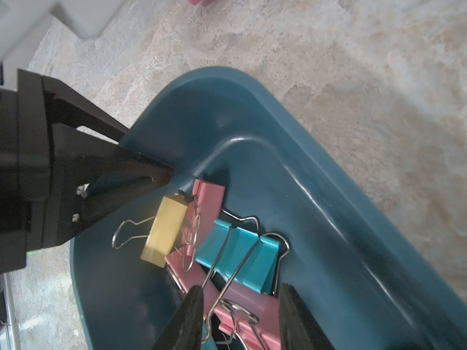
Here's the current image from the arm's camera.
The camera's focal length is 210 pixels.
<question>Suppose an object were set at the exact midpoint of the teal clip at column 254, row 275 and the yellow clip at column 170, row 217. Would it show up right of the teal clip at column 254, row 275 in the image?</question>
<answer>no</answer>
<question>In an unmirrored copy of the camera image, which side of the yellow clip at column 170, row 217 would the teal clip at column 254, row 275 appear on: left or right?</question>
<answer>right</answer>
